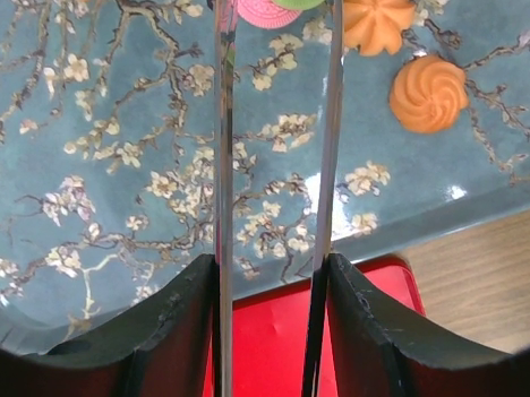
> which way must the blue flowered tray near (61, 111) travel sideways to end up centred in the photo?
right
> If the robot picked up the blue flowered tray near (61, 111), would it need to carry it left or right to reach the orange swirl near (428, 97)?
right
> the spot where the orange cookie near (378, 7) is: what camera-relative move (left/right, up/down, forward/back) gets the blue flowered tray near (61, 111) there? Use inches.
7.2 in to the right; 1.7 in up; 1.8 in back
